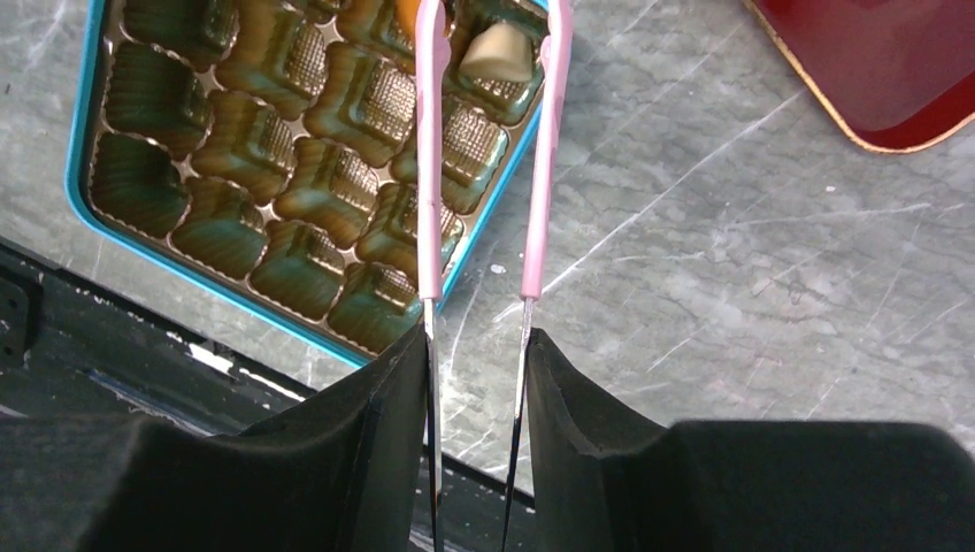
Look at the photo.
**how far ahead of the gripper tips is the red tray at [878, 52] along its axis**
Close to 5.3 inches.

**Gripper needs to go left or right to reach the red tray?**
Going by the photo, right.

